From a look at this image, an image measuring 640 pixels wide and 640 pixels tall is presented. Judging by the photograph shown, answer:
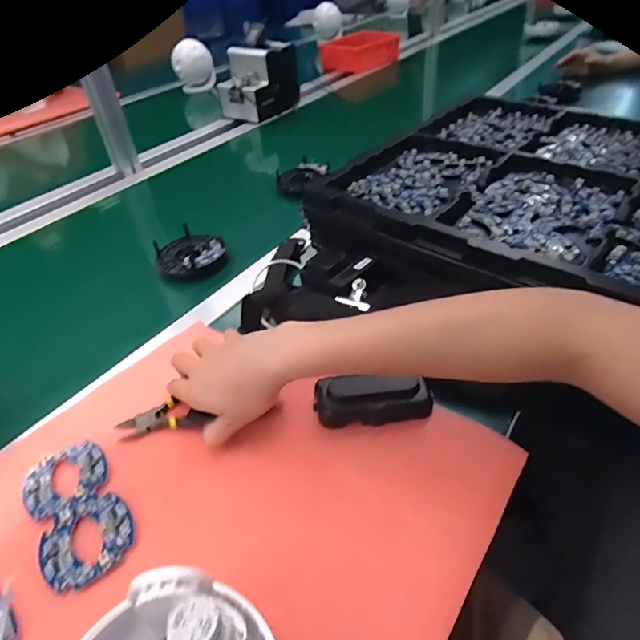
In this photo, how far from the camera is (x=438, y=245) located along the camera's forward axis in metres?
0.50

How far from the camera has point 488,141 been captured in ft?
2.39

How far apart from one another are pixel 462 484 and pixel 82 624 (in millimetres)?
302

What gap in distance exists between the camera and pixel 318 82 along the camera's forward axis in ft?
4.33

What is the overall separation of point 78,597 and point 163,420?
0.15 meters

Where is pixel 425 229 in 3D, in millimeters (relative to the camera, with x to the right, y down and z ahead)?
(120, -102, 506)

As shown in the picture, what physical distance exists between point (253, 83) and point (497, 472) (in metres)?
1.04

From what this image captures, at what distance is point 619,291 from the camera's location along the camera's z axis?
0.41 meters

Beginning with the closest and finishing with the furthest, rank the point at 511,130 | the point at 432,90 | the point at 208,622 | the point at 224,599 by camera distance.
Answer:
the point at 208,622 < the point at 224,599 < the point at 511,130 < the point at 432,90

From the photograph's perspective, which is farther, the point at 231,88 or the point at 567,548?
the point at 231,88

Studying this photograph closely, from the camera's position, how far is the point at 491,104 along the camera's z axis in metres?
0.84

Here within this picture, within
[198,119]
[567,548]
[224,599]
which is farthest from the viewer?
[198,119]

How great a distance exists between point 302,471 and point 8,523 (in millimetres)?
238

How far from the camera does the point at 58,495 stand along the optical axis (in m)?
0.37

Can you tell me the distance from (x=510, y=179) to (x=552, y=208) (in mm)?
85

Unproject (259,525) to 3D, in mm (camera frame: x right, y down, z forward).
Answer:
(-50, 169, 367)

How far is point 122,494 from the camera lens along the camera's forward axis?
368mm

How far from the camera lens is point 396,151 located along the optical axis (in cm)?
70.5

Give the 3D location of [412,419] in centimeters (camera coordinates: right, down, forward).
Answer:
(8.5, 9.2, 41.0)

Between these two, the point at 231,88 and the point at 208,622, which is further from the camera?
the point at 231,88

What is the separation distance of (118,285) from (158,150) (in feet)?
1.63

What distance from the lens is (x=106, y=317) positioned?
1037 millimetres

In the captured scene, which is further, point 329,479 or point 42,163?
point 42,163
